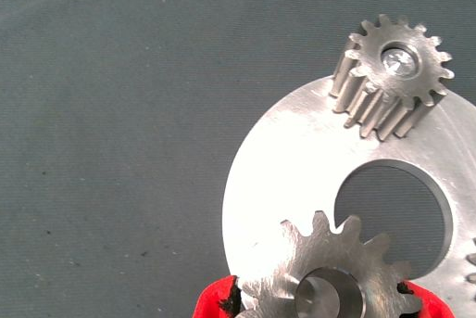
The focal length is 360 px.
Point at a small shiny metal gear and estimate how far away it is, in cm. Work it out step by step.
Position in the image: (390, 68)
Edge pixels: (348, 37), (424, 114)
Size in pixels = sqrt((424 - 348)**2 + (114 - 37)**2) = 108 px
Real size ~ 4.0 cm
Depth = focal length * real size / size in pixels = 360 * 4.0 / 108 = 13.3 cm
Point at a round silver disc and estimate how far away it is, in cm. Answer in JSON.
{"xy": [294, 159], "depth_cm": 14.6}
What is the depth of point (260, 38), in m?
0.166
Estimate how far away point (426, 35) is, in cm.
17.7
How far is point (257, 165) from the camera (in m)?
0.144
